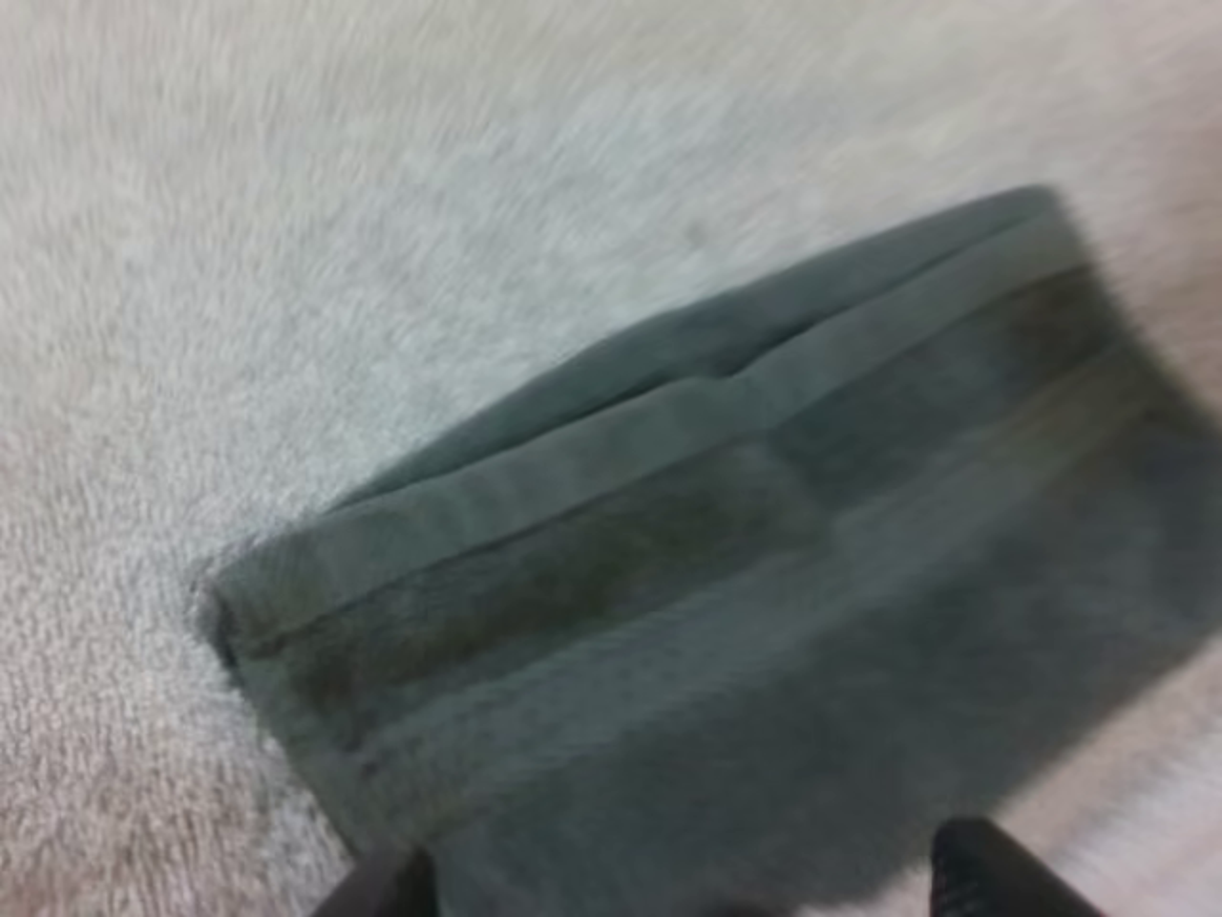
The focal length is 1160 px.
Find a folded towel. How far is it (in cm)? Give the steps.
Location: (766, 629)
Edges: (599, 343), (910, 861)
Size in the image = √((910 - 599)² + (861 - 343)²) = 604 px
True size ≈ 13.0 cm
Depth = focal length × true size / size in the image = 1160 × 13.0 / 604 = 25.0 cm
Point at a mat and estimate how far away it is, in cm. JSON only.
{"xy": [287, 230], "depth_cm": 24.6}
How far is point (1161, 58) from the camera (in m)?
0.398
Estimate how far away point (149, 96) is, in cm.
24.0
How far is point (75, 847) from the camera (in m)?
0.203
